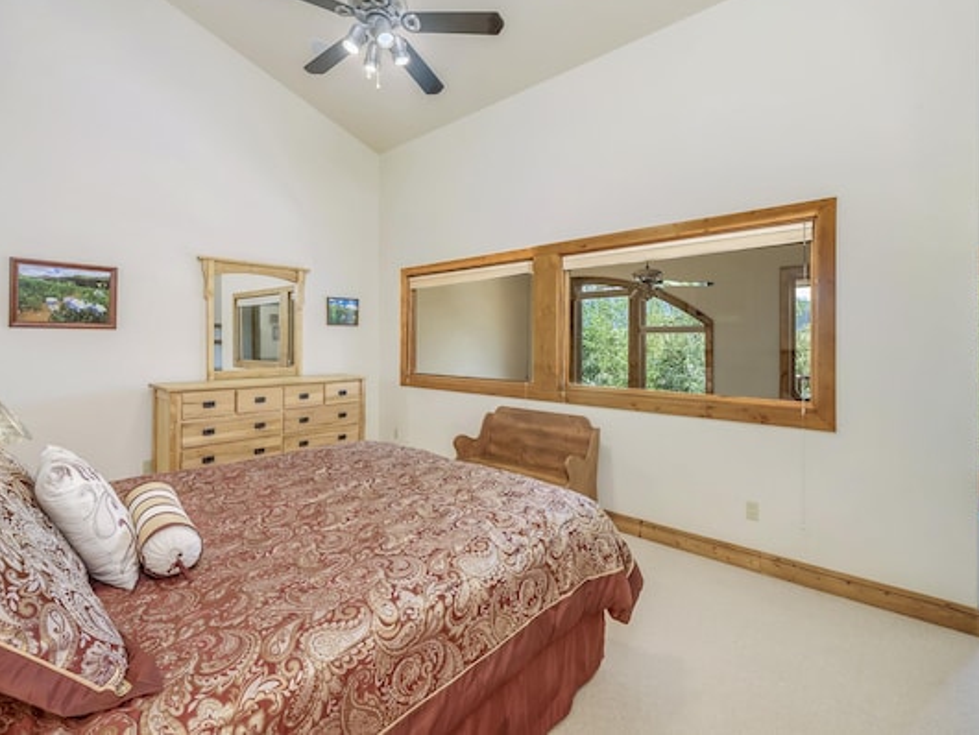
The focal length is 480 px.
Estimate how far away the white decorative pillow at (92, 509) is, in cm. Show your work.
Endpoints: (42, 450), (137, 582)
Real size ~ 42.3 cm
Size in pixels = sqrt((137 - 42)**2 + (582 - 450)**2) = 163 px
Depth = focal length * real size / size in pixels = 480 * 42.3 / 163 = 124.6 cm
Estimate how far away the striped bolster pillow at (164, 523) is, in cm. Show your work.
Endpoints: (153, 480), (175, 576)
Real size ~ 27.3 cm
Size in pixels = sqrt((175 - 153)**2 + (576 - 480)**2) = 98 px
Depth = focal length * real size / size in pixels = 480 * 27.3 / 98 = 133.7 cm
